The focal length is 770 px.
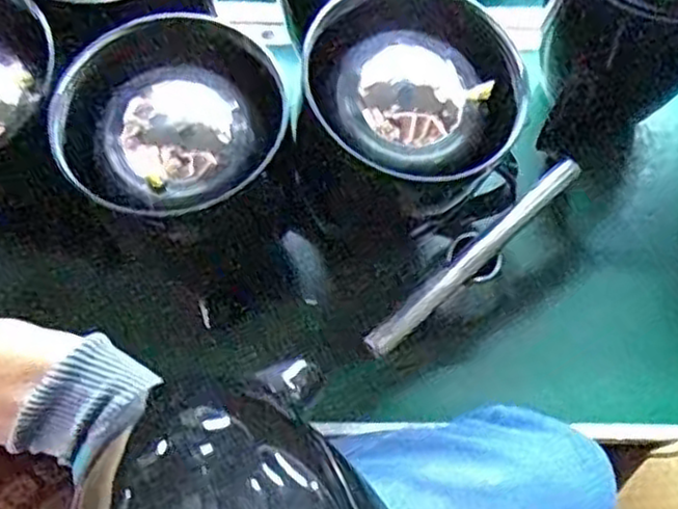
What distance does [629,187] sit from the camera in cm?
62.5

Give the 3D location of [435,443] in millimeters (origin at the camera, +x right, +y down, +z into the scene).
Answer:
(61, 119, 488)

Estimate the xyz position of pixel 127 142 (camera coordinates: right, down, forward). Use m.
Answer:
(-0.125, -0.066, 0.462)

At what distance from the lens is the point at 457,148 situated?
1.542 ft

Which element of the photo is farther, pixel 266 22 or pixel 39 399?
pixel 266 22

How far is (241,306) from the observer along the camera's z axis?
1.979 ft

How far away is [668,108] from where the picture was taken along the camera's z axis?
63.8 cm

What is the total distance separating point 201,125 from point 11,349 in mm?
173

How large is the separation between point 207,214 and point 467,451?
24.1 cm

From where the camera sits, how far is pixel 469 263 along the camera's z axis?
0.534 meters

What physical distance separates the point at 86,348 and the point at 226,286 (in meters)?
0.239

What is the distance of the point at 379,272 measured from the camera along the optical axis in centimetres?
60.3

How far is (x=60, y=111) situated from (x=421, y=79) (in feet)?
0.681

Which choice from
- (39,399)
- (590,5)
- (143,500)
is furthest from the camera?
(590,5)

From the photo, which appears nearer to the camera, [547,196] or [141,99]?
[141,99]

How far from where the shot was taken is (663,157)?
2.062 ft

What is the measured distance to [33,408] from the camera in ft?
1.153

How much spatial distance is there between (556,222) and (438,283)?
0.372 feet

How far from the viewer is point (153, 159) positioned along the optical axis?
45.5 cm

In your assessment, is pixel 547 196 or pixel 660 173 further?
pixel 660 173

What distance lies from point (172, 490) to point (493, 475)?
221 millimetres

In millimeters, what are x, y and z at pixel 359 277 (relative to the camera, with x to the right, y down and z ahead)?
(16, 18, 603)

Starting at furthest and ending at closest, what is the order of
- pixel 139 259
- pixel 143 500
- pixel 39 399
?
pixel 139 259 → pixel 39 399 → pixel 143 500
